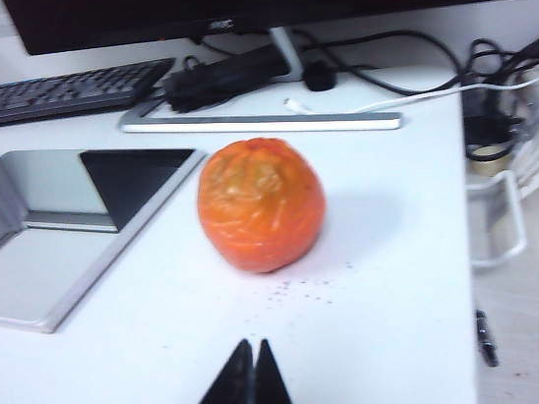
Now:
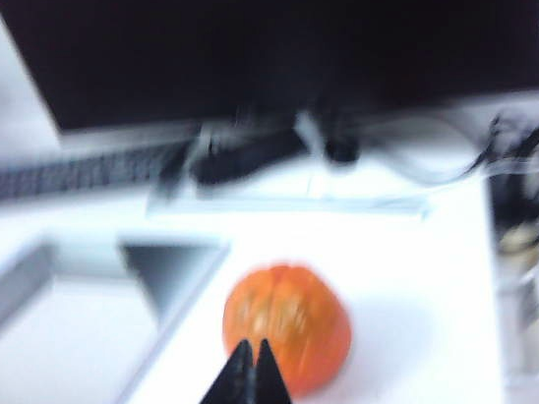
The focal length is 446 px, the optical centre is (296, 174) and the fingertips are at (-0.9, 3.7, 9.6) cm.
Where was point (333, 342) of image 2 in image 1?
[309, 207]
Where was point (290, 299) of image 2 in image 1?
[266, 162]
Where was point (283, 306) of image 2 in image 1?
[259, 166]
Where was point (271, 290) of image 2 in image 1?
[247, 156]
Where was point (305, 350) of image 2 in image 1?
[280, 209]
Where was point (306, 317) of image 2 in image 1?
[282, 178]
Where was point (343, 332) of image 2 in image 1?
[318, 203]
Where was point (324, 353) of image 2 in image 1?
[299, 215]
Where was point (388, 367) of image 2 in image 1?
[359, 245]
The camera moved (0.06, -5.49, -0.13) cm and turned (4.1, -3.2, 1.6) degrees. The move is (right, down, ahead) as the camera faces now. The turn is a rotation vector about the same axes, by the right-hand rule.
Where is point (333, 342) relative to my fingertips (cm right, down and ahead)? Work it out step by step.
Same point in image 1: (309, 207)
Lens distortion: small
With the camera's turn undone = (309, 207) rotated by (-4.1, 3.2, -1.6) degrees = (336, 239)
Disparity in y = 239 − 342 = -103 px
Pixels from centre = 239 − 174 = 65 px
Depth = (focal length × move down − pixels from centre × move ahead) / disparity = (446 × (-5.49) − 65 × (-0.13)) / (-103) = (-2448.54 − (-8.45)) / (-103) = -2440.09 / (-103) = 23.7 cm
Right of the camera = (x − centre x) × depth / focal length = (333 − 296) × 23.7 / 446 = 2.0 cm
Down from the camera = (y − centre y) × depth / focal length = (342 − 174) × 23.7 / 446 = 8.9 cm
Offset = (right, down, depth) − fingertips = (2.0, 8.9, 23.7) − (-0.9, 3.7, 9.6) = (2.9, 5.2, 14.1) cm
Between the fingers? no
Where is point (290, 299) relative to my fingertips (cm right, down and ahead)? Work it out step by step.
Same point in image 1: (266, 162)
Lens distortion: small
With the camera's turn undone = (266, 162) rotated by (-4.1, 3.2, -1.6) degrees = (291, 194)
Disparity in y = 194 − 299 = -105 px
Pixels from centre = 194 − 174 = 20 px
Depth = (focal length × move down − pixels from centre × move ahead) / disparity = (446 × (-5.49) − 20 × (-0.13)) / (-105) = (-2448.54 − (-2.6)) / (-105) = -2445.94 / (-105) = 23.3 cm
Right of the camera = (x − centre x) × depth / focal length = (290 − 296) × 23.3 / 446 = -0.3 cm
Down from the camera = (y − centre y) × depth / focal length = (299 − 174) × 23.3 / 446 = 6.5 cm
Offset = (right, down, depth) − fingertips = (-0.3, 6.5, 23.3) − (-0.9, 3.7, 9.6) = (0.6, 2.8, 13.7) cm
Between the fingers? no
